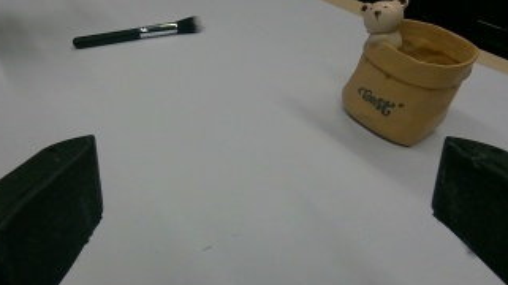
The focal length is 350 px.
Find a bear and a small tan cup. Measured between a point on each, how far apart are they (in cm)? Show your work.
Bear: pixel (383, 13), depth ≈ 24.4 cm
Small tan cup: pixel (401, 87), depth ≈ 25.2 cm
Gap in the image plane ≈ 5.5 cm
Depth gap = 25.2 - 24.4 = 0.8 cm
Distance = √(gap in the image plane² + depth gap²) = √(5.5² + 0.8²) = 5.6 cm
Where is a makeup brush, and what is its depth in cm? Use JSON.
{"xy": [184, 27], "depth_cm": 42.7}
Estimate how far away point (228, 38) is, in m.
0.425
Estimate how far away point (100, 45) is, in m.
0.399
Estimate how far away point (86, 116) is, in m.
0.299
